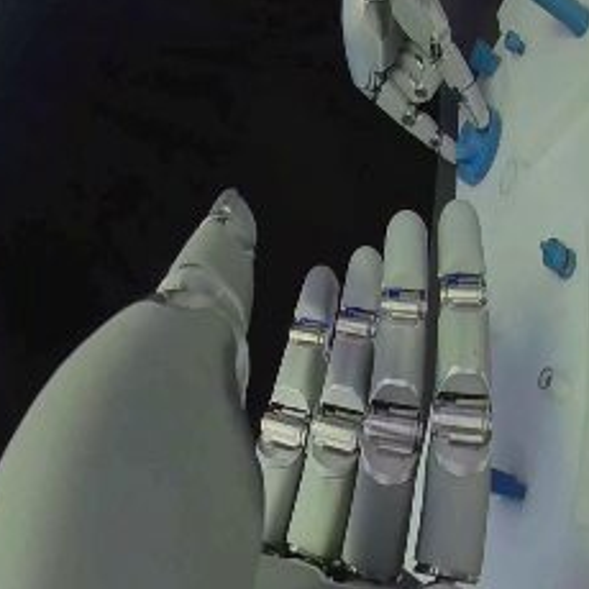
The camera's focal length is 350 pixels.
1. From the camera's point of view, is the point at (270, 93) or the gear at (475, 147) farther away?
point at (270, 93)
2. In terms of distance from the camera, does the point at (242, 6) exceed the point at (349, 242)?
yes
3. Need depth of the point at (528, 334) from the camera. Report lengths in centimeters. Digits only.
19.6
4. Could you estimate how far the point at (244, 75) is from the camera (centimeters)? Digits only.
79.4
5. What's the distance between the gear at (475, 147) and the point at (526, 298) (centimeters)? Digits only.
14.6
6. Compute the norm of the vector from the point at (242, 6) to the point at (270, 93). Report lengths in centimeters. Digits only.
28.6
